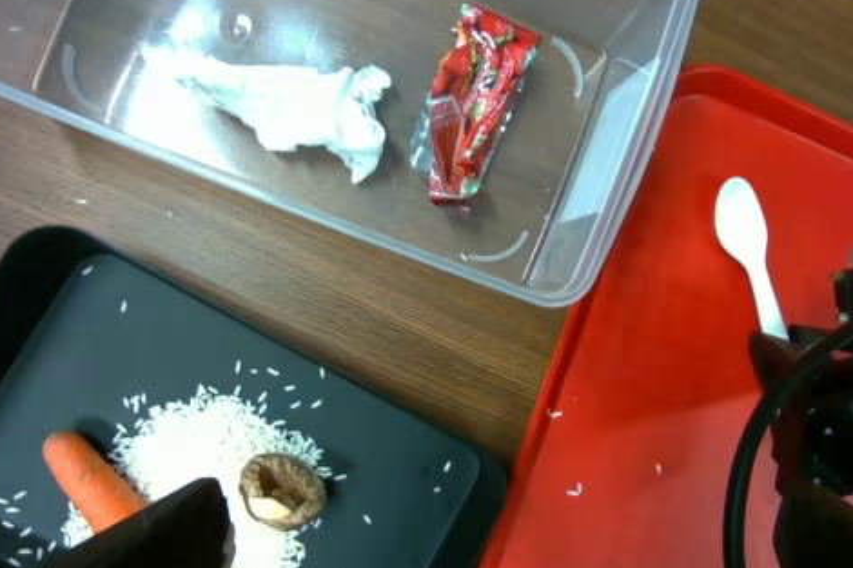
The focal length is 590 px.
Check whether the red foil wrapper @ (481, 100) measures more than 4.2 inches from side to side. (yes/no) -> No
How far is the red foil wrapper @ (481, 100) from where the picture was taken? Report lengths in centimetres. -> 32.8 centimetres
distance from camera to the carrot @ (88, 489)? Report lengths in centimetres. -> 29.0 centimetres
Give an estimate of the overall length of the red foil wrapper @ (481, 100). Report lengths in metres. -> 0.110 metres
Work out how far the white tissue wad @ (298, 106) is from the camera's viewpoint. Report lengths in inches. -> 11.8 inches
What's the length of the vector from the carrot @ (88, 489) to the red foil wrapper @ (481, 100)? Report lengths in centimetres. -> 28.5 centimetres
